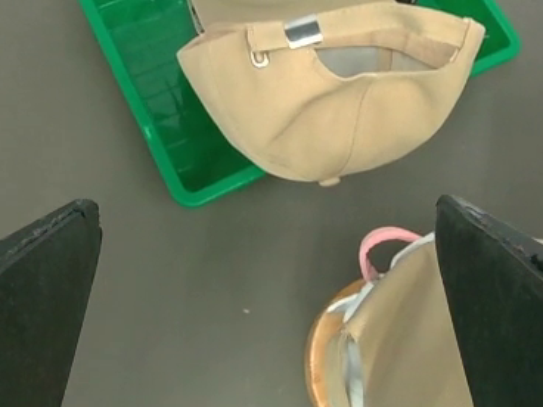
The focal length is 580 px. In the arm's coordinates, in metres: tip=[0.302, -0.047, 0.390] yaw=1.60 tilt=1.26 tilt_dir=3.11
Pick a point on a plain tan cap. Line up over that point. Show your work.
Plain tan cap: at (328, 99)
Going straight down, the gripper lands at: (188, 318)
Offset right in the image ≈ 0.072 m
Offset up in the image ≈ 0.119 m
Image right, in the arm's axes = (cos(yaw), sin(yaw)) = (cos(1.60), sin(1.60)) = (-0.029, 1.000)
Image up, in the arm's axes = (-sin(yaw), cos(yaw)) = (-1.000, -0.029)
Move = offset right × image right + offset up × image up = 0.072 × (-0.029, 1.000) + 0.119 × (-1.000, -0.029) = (-0.121, 0.069) m
Target = tip + move = (0.302, -0.047) + (-0.121, 0.069) = (0.181, 0.022) m
Length of the move = √((-0.121)² + 0.069²) = 0.139 m
Already lined up (within 0.02 m)? 0.139 ≥ 0.02, so no
